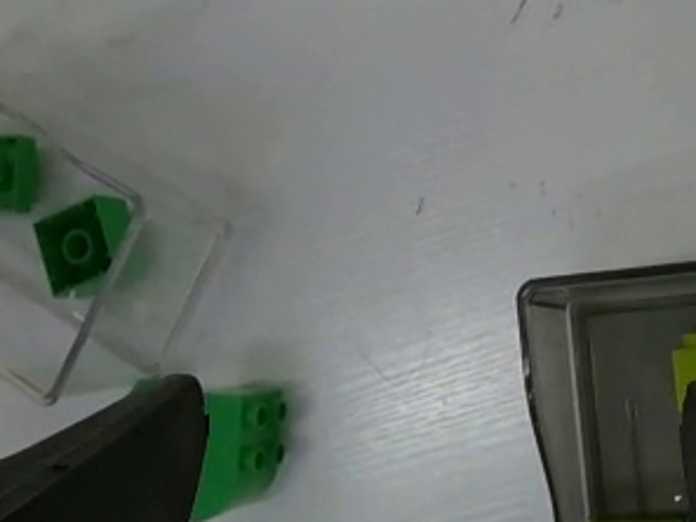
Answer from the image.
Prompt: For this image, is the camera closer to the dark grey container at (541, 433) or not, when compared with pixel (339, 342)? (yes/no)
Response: Yes.

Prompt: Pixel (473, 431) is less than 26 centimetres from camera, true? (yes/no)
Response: No.

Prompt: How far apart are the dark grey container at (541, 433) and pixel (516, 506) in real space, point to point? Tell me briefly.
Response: Estimated: 7.2 centimetres.

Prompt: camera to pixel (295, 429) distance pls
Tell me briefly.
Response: Around 36.1 centimetres.

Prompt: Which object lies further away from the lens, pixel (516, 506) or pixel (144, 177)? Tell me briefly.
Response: That would be pixel (144, 177).

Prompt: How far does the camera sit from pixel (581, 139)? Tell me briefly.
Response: 32.4 centimetres.

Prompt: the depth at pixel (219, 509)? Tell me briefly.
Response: Somewhere near 33.9 centimetres.

